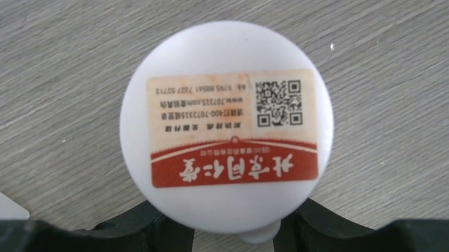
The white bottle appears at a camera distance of 2.8 inches.
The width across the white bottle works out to 2.3 inches.
